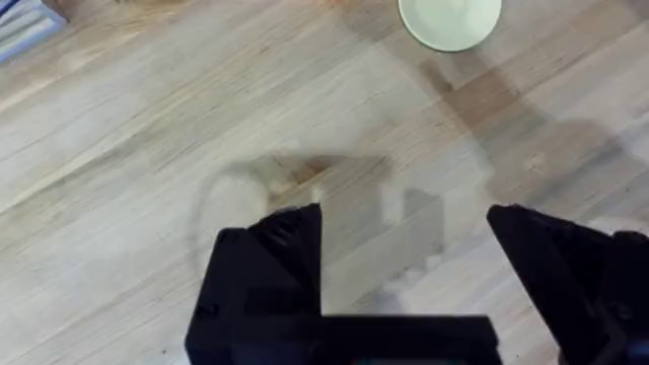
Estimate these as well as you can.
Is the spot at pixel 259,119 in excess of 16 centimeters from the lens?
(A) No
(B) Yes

(B) Yes

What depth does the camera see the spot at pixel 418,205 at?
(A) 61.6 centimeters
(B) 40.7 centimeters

(B) 40.7 centimeters

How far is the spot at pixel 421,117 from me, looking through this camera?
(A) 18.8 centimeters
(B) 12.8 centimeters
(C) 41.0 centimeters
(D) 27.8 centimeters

(C) 41.0 centimeters

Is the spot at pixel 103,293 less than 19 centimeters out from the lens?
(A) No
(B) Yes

(A) No

